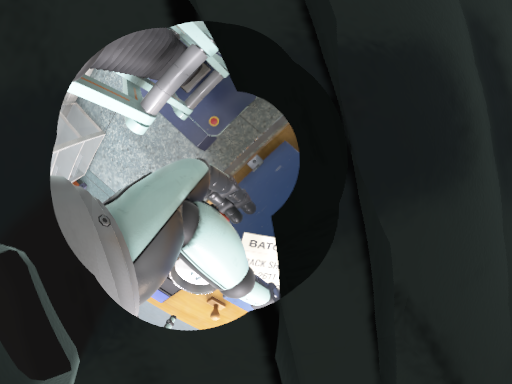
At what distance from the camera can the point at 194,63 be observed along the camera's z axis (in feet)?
1.06

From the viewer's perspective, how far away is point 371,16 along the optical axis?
0.047 ft

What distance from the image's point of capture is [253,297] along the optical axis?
4.42 inches

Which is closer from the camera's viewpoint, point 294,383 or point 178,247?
point 294,383

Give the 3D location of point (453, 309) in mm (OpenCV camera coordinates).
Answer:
(28, 16, 16)

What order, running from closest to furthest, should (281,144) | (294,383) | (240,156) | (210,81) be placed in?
(294,383) < (281,144) < (210,81) < (240,156)

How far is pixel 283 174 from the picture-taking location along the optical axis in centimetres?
31.0

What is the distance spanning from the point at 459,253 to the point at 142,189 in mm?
92

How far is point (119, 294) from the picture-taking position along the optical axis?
0.04 metres

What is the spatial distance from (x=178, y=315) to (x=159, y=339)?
0.85m

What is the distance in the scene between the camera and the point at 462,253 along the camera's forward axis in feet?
0.06

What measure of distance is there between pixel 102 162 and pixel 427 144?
1.56 m

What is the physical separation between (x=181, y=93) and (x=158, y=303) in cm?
89.9

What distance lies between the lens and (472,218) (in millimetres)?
18

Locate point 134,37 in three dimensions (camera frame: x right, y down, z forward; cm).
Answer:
(-21.9, -27.9, 25.9)

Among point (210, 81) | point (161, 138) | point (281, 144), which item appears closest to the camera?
point (281, 144)

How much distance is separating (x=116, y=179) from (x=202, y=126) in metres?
0.78

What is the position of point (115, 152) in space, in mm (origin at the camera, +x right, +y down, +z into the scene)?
(-914, -257, 1131)

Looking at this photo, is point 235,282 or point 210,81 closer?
point 235,282

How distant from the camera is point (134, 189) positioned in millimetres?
74

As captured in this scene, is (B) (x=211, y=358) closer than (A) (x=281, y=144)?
Yes

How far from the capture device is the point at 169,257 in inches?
2.65
